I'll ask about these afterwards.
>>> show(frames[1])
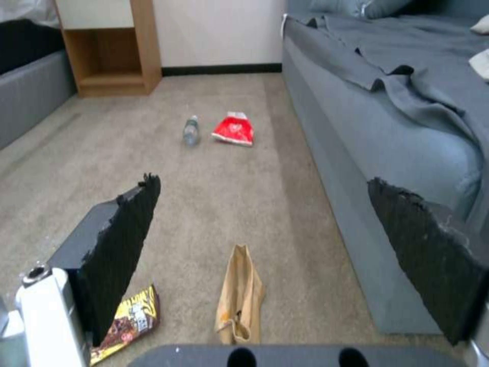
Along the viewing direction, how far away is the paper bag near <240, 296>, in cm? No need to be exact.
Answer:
48 cm
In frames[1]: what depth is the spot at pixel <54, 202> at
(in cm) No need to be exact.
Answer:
75 cm
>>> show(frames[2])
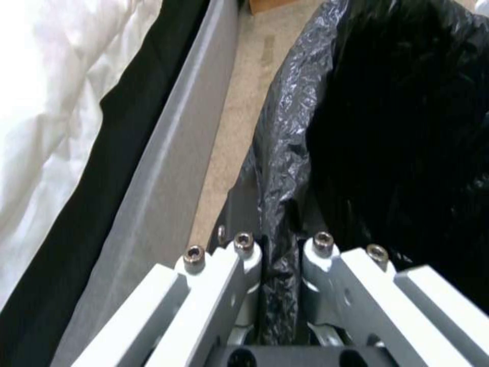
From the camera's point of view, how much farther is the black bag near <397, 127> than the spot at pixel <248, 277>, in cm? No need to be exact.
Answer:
10 cm
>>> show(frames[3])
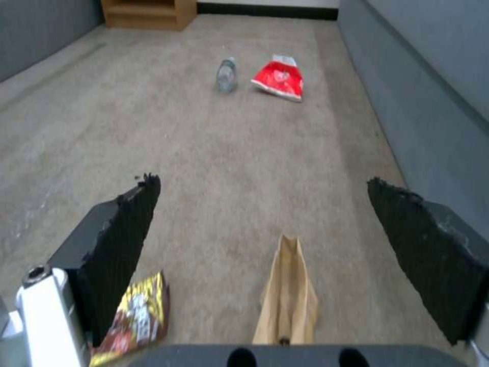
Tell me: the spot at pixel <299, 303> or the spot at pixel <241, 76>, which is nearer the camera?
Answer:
the spot at pixel <299, 303>
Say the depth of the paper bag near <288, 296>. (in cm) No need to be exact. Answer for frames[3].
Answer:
34 cm
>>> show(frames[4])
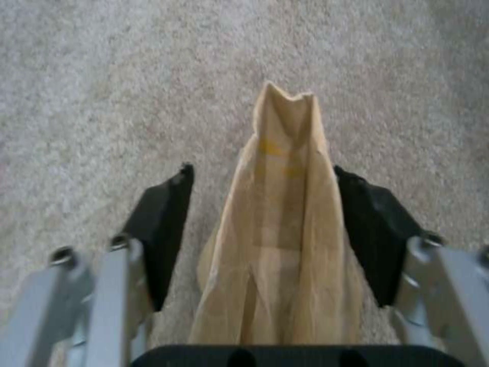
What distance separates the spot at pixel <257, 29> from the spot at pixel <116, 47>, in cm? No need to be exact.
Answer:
11 cm
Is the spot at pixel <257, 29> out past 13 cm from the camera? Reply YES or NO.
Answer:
YES
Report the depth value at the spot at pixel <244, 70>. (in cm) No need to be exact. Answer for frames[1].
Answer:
172 cm
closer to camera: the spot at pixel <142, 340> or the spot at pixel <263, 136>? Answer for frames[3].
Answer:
the spot at pixel <142, 340>
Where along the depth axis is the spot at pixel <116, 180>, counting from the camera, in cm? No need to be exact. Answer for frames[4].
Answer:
16 cm
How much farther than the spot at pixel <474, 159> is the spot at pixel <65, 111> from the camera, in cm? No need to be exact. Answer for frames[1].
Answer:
103 cm
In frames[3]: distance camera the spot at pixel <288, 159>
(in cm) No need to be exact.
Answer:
59 cm
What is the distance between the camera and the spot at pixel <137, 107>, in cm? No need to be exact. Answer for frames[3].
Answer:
74 cm
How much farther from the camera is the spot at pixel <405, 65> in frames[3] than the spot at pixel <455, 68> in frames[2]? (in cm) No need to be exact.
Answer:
39 cm
